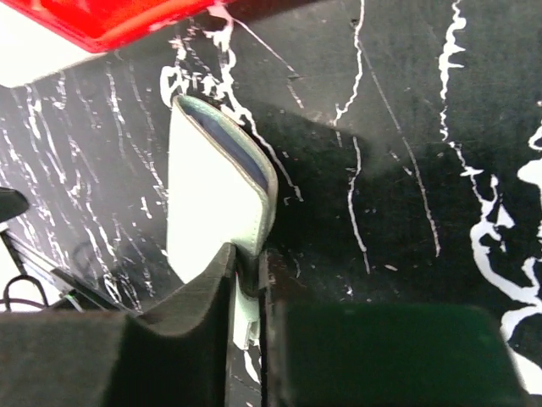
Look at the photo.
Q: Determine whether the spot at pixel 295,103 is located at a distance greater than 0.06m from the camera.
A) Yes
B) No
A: A)
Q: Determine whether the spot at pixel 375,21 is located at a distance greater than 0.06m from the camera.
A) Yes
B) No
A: A)
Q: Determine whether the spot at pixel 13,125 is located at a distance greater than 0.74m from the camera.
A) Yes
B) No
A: B)
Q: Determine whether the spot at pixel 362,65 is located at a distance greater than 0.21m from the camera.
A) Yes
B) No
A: B)
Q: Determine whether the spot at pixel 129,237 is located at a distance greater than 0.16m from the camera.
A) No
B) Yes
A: B)
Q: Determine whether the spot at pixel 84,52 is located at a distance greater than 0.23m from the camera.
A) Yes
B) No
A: B)
